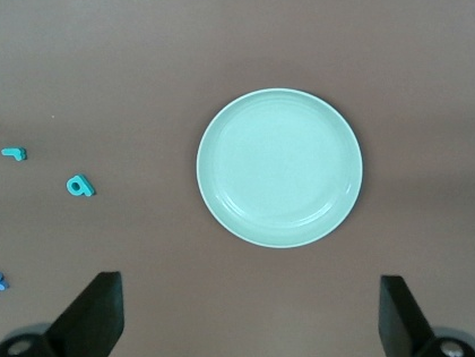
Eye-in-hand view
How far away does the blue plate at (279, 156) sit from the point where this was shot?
53.9 cm or so.
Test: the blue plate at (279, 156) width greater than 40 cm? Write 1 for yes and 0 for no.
0
